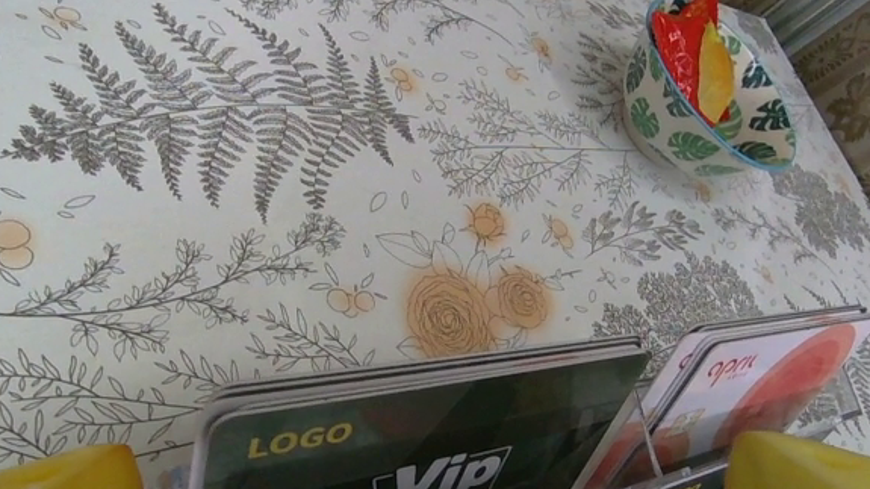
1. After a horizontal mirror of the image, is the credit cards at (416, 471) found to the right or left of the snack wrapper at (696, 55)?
Right
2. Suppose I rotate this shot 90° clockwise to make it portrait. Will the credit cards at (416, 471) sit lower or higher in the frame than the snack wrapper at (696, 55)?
Higher
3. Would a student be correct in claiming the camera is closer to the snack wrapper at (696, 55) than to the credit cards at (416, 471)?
No
